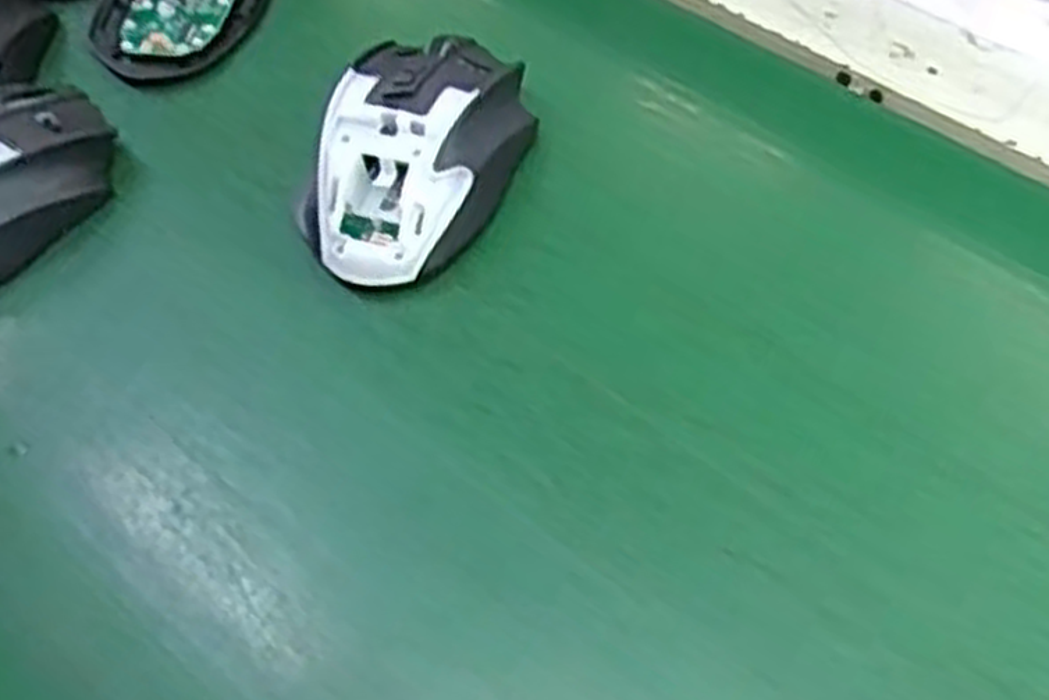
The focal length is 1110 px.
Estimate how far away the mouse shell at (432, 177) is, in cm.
42.2
